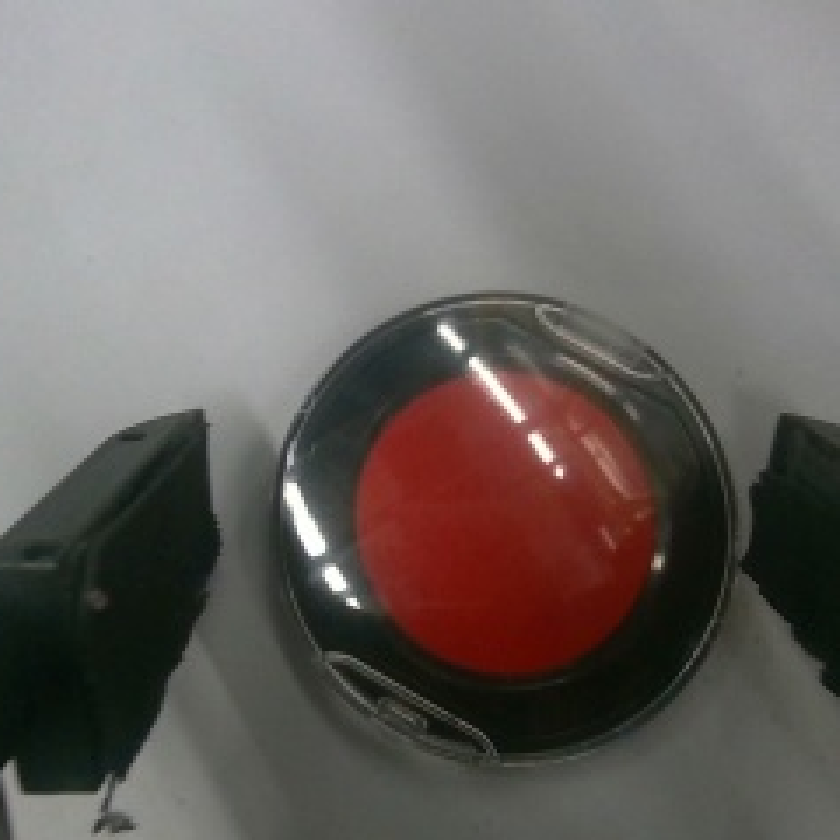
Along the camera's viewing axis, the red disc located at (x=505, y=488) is 10 cm out.
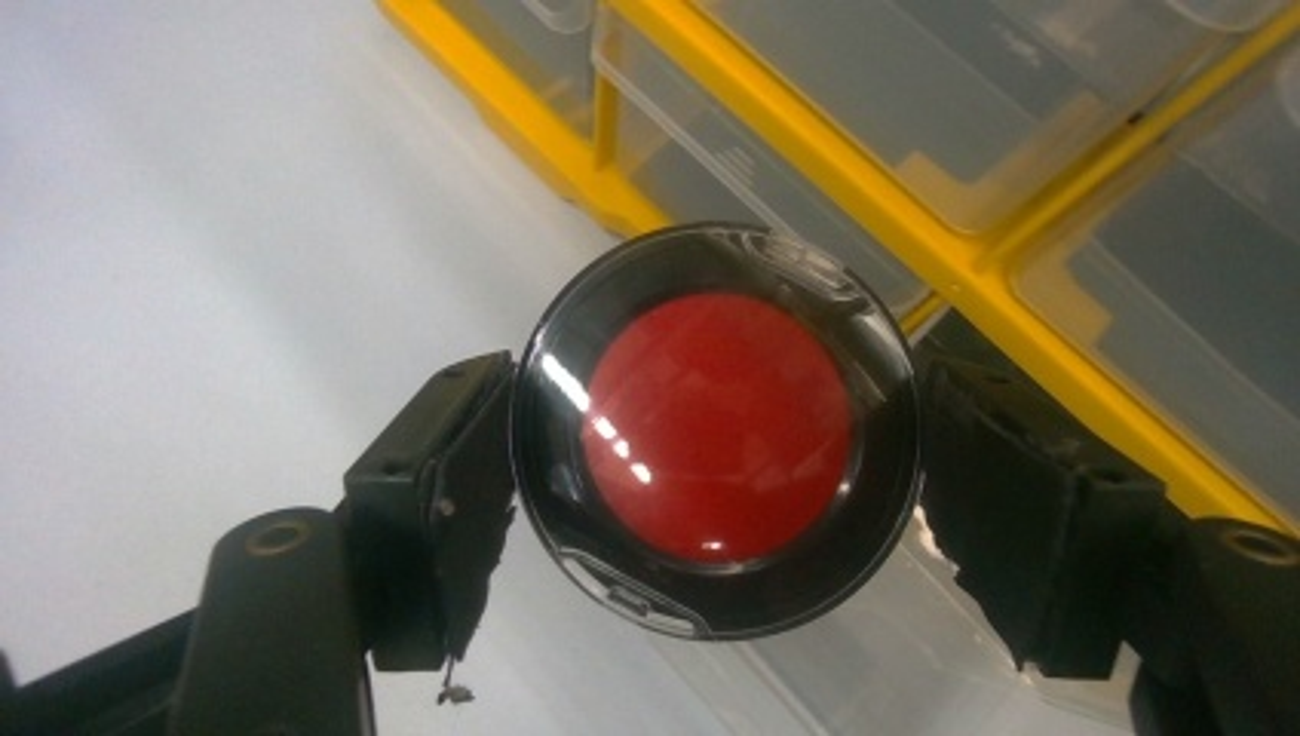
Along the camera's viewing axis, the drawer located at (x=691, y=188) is 23 cm out.
